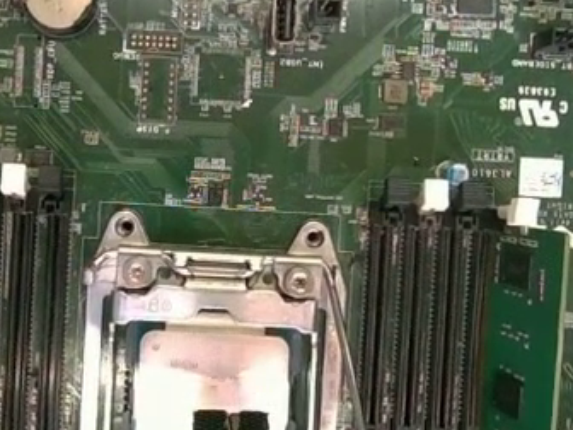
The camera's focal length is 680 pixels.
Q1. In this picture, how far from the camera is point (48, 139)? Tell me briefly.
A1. Its depth is about 7.6 inches.

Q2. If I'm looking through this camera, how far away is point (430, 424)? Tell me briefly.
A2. I'd say 8.2 inches.

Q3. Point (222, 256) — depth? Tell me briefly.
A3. Its depth is about 7.7 inches.

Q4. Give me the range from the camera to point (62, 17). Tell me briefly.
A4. The camera is 7.3 inches from point (62, 17).

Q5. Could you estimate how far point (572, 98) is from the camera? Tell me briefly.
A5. 8.3 inches.

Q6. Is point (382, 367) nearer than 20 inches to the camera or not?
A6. Yes.

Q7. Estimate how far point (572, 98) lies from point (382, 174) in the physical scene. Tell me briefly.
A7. roughly 2.4 inches

